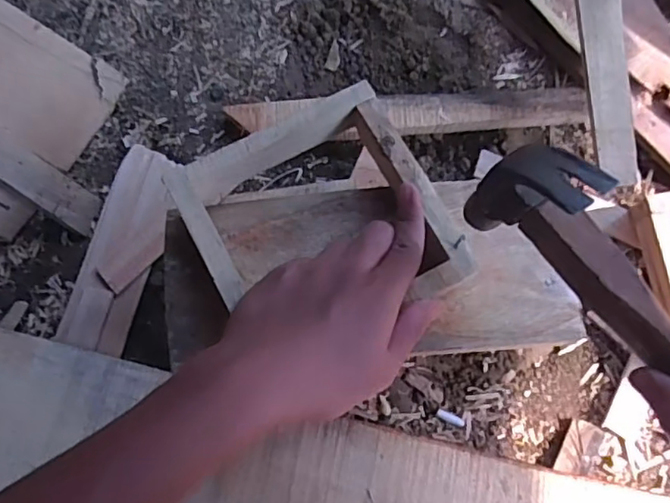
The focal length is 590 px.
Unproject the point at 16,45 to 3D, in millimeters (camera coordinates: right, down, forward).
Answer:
(-255, -165, 474)

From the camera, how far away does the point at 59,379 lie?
0.465 meters

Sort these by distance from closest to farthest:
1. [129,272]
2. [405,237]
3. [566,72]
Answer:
[405,237], [129,272], [566,72]

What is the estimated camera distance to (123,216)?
1.702 feet

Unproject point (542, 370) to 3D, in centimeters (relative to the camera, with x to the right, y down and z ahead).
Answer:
(17.3, 10.0, 49.5)

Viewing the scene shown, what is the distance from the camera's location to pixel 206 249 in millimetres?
366

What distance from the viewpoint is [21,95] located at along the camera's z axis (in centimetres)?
49.1

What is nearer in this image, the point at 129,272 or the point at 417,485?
the point at 417,485

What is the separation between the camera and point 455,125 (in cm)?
52.4

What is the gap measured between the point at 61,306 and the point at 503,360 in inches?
14.96

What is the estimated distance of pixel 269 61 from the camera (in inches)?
22.09

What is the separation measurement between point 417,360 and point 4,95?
402 millimetres

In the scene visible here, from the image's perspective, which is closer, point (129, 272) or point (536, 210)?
point (536, 210)

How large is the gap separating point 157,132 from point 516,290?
13.84 inches

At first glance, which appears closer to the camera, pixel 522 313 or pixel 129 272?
pixel 522 313

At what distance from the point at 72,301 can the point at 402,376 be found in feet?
0.943

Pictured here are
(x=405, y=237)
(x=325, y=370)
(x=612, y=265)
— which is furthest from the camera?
(x=405, y=237)

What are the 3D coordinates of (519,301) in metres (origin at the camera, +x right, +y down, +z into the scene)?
(0.123, 0.033, 0.393)

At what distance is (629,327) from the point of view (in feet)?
0.910

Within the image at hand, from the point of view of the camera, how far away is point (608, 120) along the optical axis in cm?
45.5

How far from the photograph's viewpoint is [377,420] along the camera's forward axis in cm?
48.2

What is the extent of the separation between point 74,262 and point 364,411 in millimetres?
280

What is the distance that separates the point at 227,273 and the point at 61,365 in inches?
7.87
